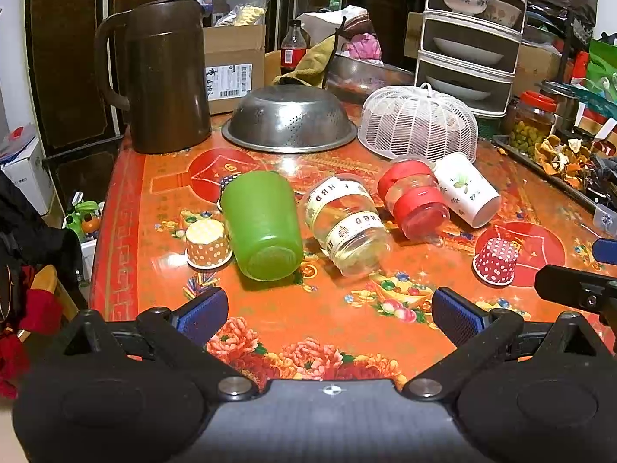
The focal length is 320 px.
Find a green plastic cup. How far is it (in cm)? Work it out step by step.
Pixel: (258, 203)
Edges: (251, 171), (272, 280)
Apparent size = sqrt((272 - 251)**2 + (280 - 171)**2) = 111 px
Real size ~ 9.8 cm
Depth = focal length * real size / apparent size = 320 * 9.8 / 111 = 28.3 cm
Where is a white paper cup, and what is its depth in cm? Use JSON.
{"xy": [472, 197], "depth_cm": 34.0}
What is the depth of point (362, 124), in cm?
53.8
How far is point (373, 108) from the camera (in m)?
0.514
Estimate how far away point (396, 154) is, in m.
0.489
